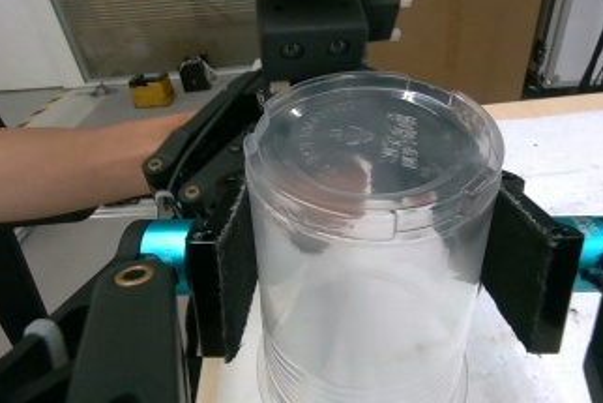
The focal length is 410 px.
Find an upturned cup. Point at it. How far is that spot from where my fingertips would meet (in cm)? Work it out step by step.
Where the fingertips would meet: pixel (353, 201), depth ≈ 11.2 cm
Upturned cup: pixel (373, 235), depth ≈ 7.4 cm
Forward = object depth - fingertip depth = 7.4 - 11.2 = -3.8 cm
Right of the fingertips ≈ 0.1 cm
Down from the fingertips ≈ 0.4 cm
Total distance = √(forward² + right² + down²) = √((-3.8)² + 0.1² + 0.4²) = 3.8 cm
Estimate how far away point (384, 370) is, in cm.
9.2
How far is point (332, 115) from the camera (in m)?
0.10
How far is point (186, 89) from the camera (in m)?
2.07
